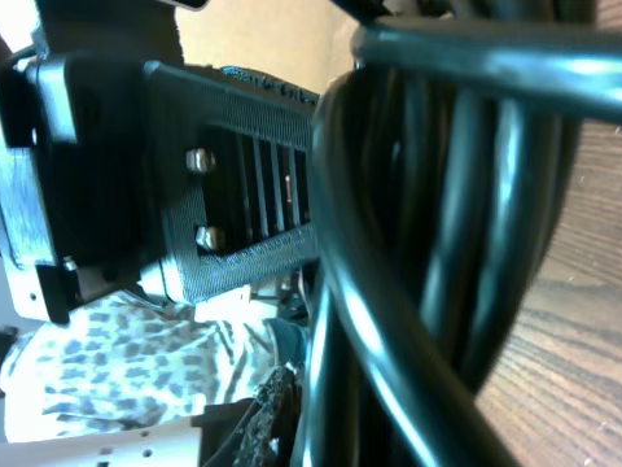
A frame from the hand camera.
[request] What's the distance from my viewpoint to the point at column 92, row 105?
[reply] approx. 10.0 cm
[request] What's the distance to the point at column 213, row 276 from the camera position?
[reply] approx. 11.8 cm
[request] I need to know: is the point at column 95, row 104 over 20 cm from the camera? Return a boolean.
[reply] false
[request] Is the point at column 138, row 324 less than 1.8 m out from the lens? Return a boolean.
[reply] true
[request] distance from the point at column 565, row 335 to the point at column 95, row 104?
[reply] approx. 22.0 cm
